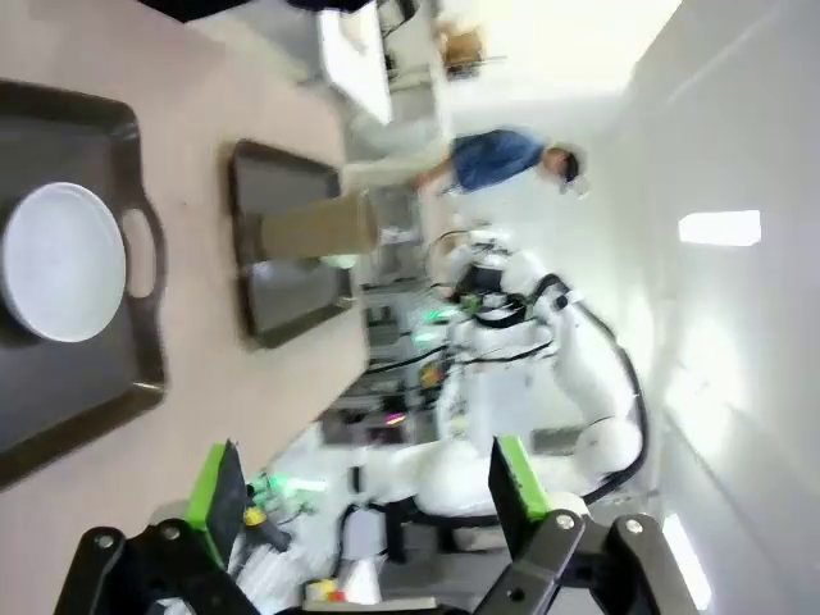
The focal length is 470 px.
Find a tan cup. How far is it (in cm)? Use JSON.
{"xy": [313, 227], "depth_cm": 59.8}
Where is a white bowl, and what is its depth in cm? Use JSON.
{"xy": [62, 263], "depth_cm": 29.1}
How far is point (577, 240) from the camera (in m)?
4.732
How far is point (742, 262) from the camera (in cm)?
228.9
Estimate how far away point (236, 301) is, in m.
0.576
